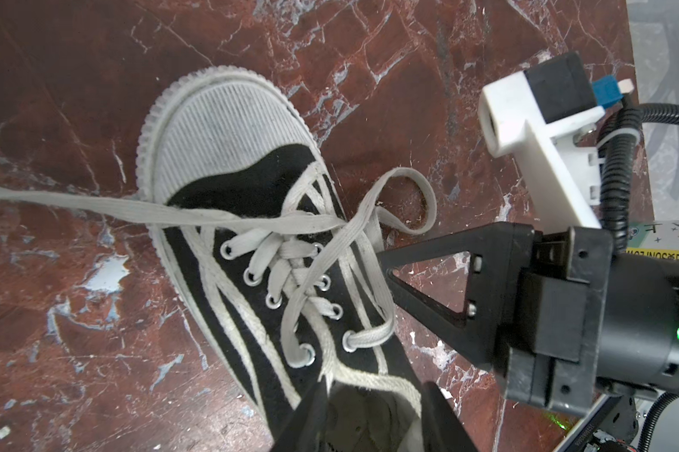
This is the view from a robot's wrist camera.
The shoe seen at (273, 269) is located 7.4 cm from the end effector's fingertips.
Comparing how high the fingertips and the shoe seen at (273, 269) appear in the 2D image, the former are lower.
